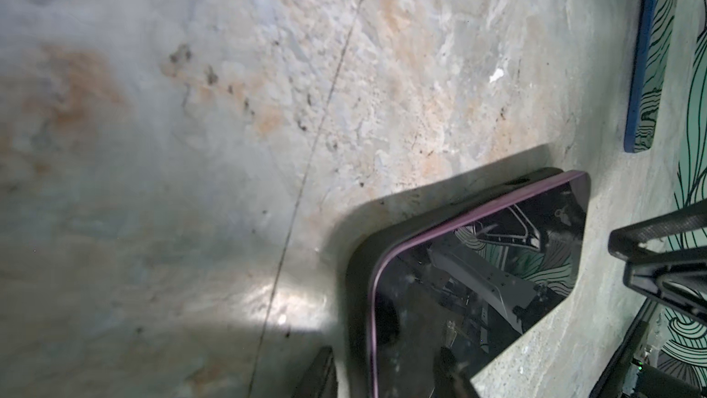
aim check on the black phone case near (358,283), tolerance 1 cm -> nope
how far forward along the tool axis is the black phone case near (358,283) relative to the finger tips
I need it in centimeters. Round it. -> approximately 1 cm
